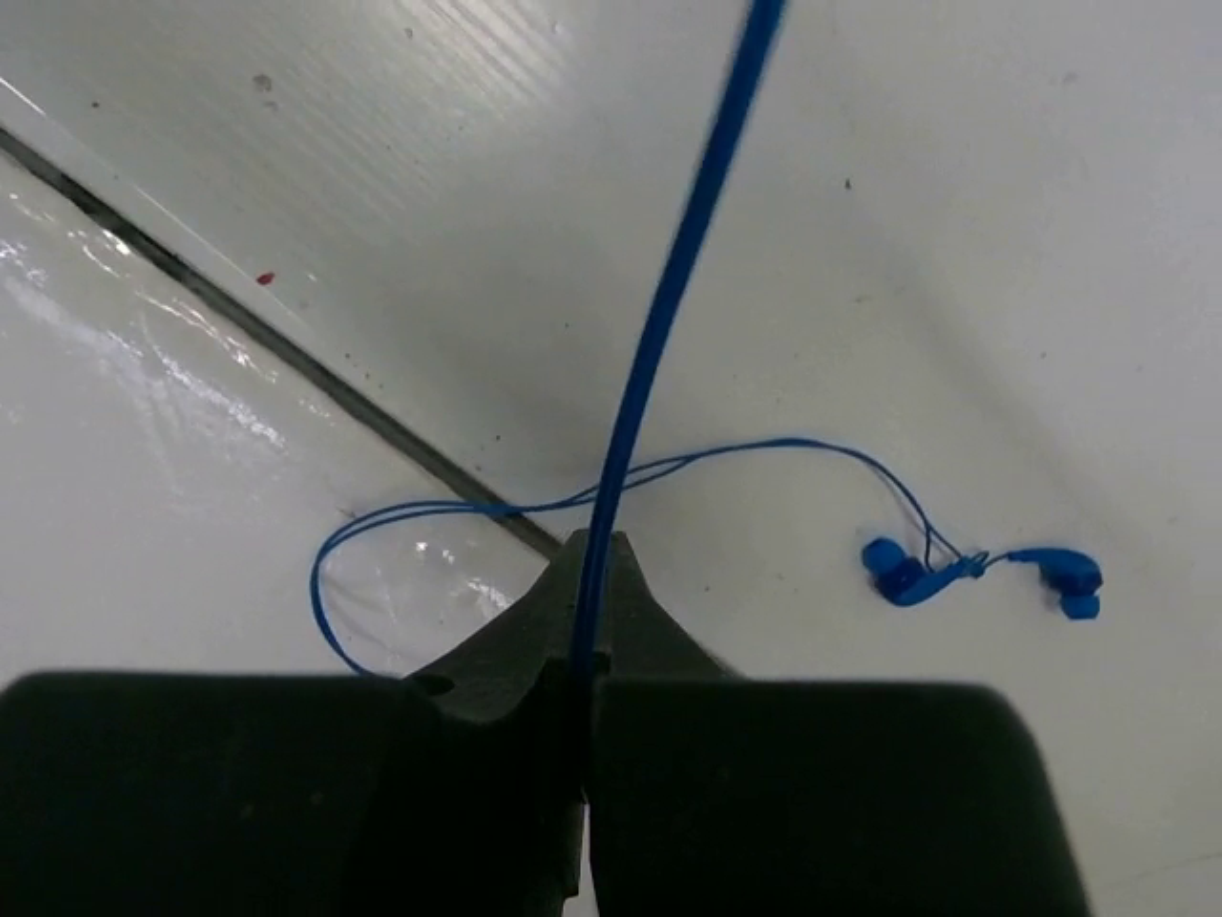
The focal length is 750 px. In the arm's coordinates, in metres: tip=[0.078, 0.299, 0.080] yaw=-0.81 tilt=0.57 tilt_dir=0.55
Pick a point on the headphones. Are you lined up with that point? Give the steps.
Headphones: at (905, 581)
Where the gripper would land: (577, 446)
Offset right in the image: about 0.104 m
Offset up in the image: about -0.050 m
Image right, in the arm's axes = (cos(yaw), sin(yaw)) = (cos(-0.81), sin(-0.81)) = (0.689, -0.724)
Image up, in the arm's axes = (-sin(yaw), cos(yaw)) = (0.724, 0.689)
Move = offset right * image right + offset up * image up = 0.104 * (0.689, -0.724) + (-0.050) * (0.724, 0.689) = (0.035, -0.110) m
Goal = tip + move = (0.078, 0.299) + (0.035, -0.110) = (0.113, 0.189) m
Length of the move = sqrt(0.035^2 + (-0.110)^2) = 0.115 m
Lined up (within 0.02 m)? 0.115 >= 0.02, so no
